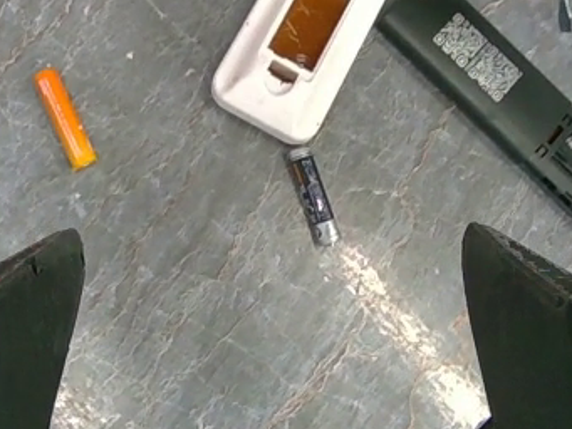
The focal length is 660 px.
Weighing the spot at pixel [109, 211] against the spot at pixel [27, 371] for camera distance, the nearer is the spot at pixel [27, 371].
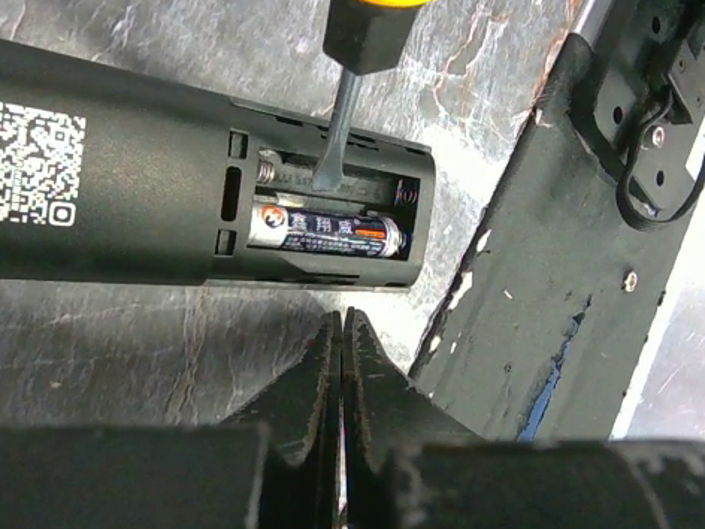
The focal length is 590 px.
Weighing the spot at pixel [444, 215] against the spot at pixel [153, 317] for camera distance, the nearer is the spot at pixel [153, 317].
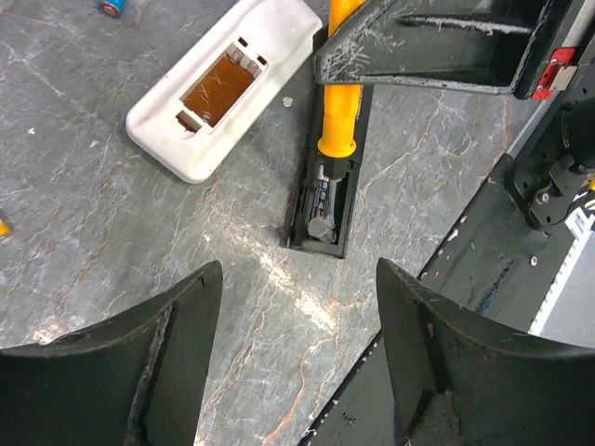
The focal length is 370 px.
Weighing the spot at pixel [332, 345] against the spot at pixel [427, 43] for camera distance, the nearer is the spot at pixel [427, 43].
